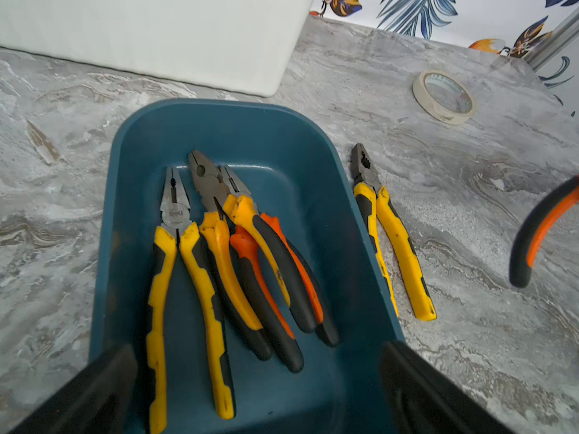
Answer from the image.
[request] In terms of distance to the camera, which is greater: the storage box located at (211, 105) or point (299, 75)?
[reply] Point (299, 75) is more distant.
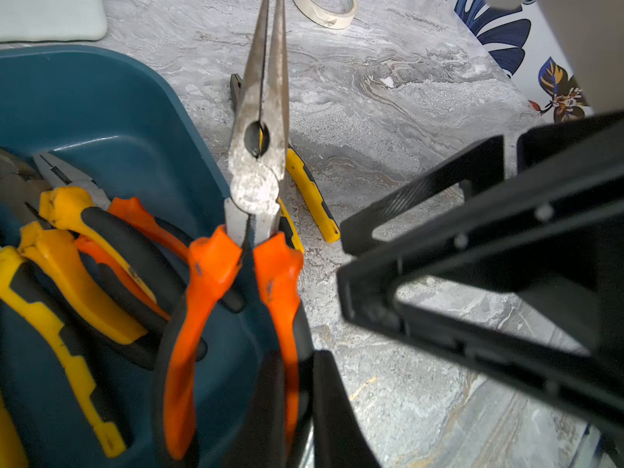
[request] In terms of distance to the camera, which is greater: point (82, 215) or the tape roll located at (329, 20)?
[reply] The tape roll located at (329, 20) is more distant.
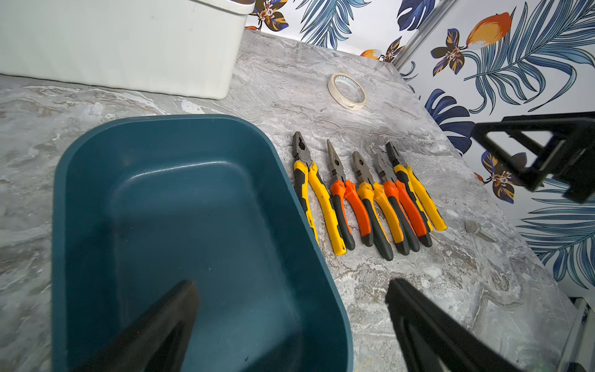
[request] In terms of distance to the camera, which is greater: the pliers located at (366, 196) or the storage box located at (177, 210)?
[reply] The pliers is more distant.
